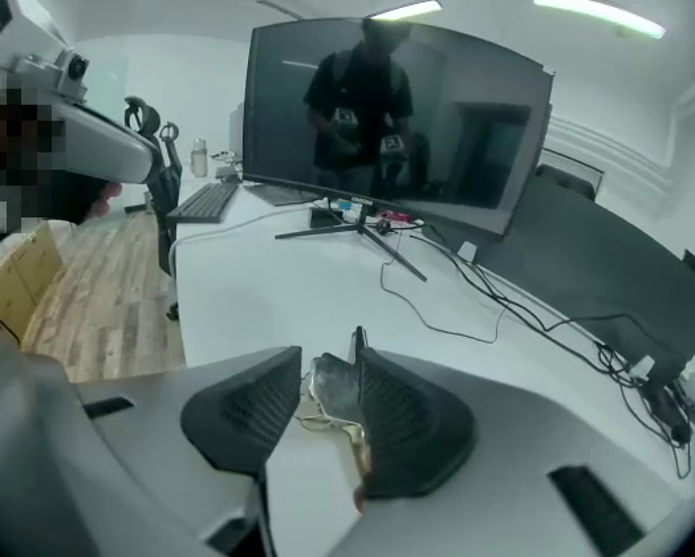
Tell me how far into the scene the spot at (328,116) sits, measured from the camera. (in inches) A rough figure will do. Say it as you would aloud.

Twelve inches.

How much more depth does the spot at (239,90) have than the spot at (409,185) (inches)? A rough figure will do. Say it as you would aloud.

Sixty-two inches.

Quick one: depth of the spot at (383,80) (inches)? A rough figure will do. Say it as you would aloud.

Ten inches.

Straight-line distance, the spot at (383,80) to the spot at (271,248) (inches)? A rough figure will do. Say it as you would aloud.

Fifteen inches.

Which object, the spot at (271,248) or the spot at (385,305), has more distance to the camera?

The spot at (271,248).

